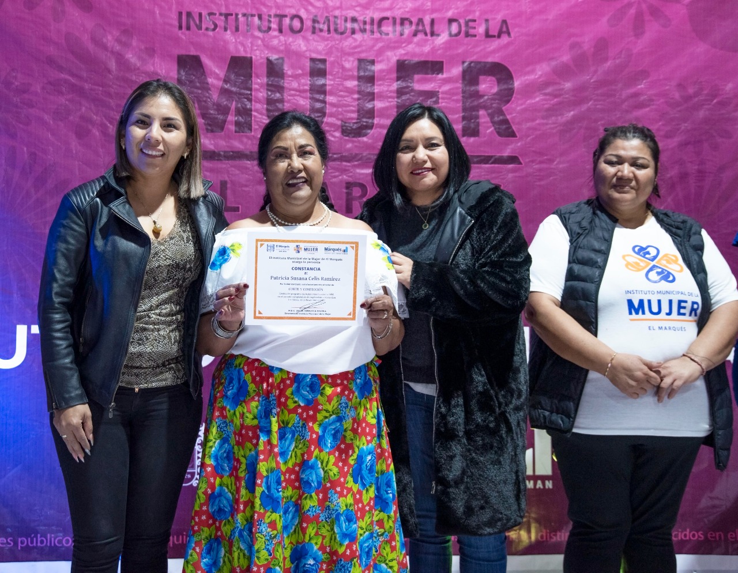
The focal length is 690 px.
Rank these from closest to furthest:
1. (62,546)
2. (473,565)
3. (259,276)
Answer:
(259,276) → (473,565) → (62,546)

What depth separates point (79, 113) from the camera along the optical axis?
3037mm

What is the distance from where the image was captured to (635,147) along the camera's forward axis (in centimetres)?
248

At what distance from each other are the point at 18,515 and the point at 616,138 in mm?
2942

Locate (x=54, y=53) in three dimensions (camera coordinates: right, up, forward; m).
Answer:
(-1.37, 1.02, 3.02)

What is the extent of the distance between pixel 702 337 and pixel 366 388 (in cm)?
120

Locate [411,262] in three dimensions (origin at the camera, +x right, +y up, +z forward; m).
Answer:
(0.13, 0.07, 2.09)

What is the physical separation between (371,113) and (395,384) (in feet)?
4.97

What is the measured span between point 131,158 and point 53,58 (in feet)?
4.40

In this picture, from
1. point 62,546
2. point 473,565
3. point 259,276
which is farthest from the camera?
point 62,546

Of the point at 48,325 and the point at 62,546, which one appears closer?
the point at 48,325

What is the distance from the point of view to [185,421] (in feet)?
6.70

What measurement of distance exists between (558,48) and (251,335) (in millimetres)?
2152

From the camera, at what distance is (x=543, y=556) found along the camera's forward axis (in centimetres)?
325

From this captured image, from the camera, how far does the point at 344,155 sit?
3.18m

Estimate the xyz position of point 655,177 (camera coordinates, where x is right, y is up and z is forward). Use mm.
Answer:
(1043, 396, 2520)

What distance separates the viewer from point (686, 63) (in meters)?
3.24

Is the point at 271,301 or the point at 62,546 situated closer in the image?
the point at 271,301

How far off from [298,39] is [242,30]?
0.25 m

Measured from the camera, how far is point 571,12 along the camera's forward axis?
3205mm

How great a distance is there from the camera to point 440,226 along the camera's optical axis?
2.21 metres

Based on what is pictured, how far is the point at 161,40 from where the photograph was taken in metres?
3.07

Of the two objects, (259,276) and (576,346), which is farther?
(576,346)
